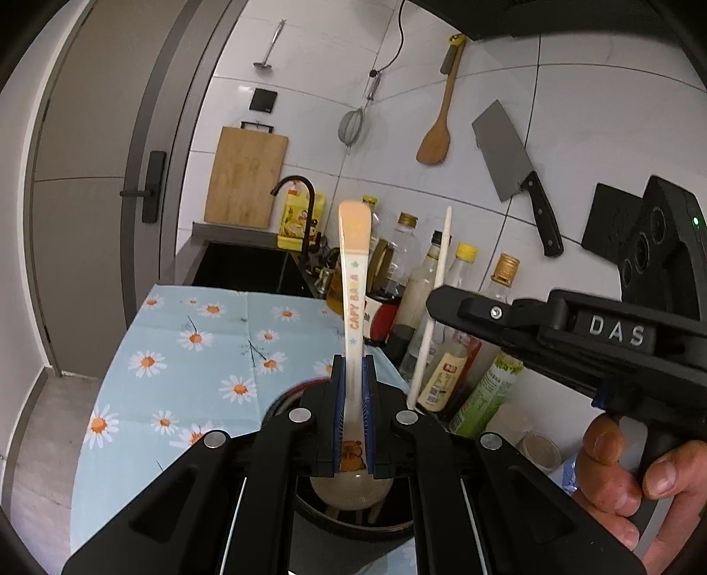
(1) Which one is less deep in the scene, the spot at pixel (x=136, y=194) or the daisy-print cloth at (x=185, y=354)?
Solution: daisy-print cloth at (x=185, y=354)
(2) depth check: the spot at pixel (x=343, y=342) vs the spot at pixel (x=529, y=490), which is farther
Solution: spot at pixel (x=343, y=342)
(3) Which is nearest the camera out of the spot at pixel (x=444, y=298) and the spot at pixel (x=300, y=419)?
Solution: spot at pixel (x=300, y=419)
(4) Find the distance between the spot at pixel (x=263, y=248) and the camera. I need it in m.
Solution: 0.947
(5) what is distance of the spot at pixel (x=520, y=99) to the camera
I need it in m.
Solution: 0.306
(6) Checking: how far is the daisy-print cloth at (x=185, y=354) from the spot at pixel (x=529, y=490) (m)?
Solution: 0.427
